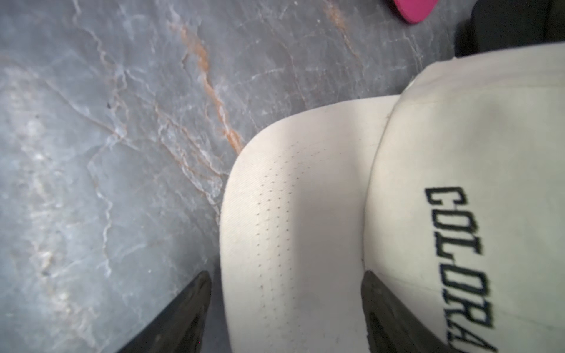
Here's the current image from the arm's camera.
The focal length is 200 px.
- jaw alignment to the COLORADO cap at (x=459, y=184): 8 cm right / 4 cm up
